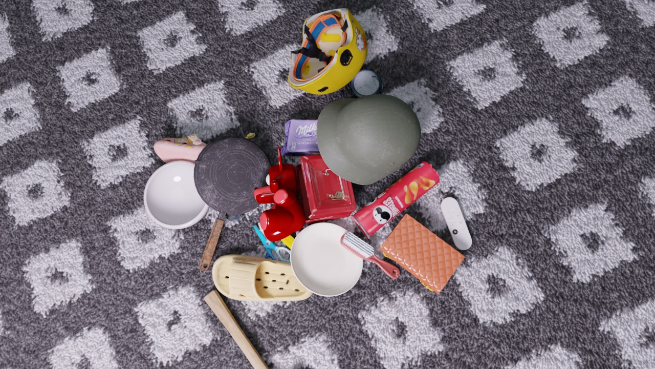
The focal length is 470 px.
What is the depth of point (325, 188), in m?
1.122
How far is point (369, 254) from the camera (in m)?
1.131
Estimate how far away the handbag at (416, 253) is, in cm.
113.7
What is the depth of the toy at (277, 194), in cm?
113.9
